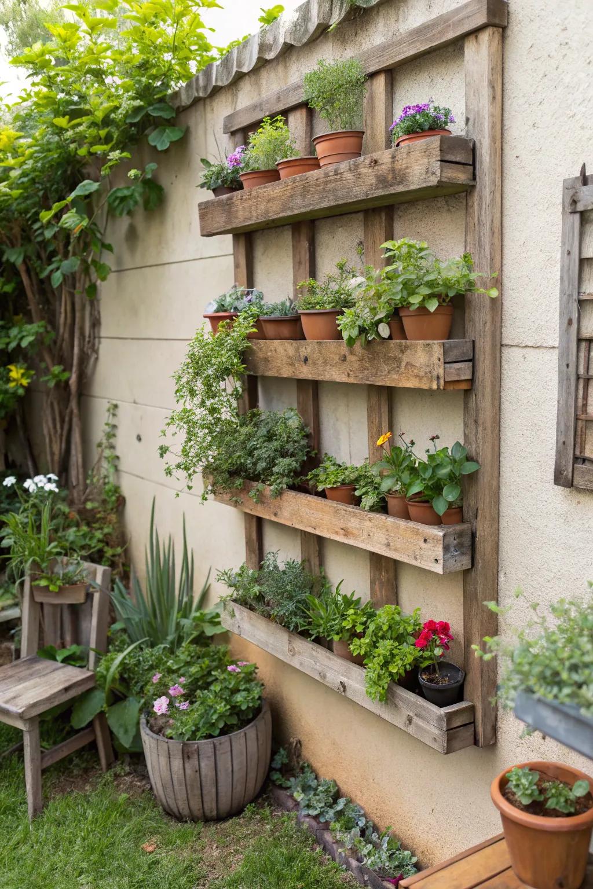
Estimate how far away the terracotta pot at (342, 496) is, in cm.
247.7
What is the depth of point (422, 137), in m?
2.00
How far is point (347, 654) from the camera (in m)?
2.52
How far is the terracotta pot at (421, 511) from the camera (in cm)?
215.2
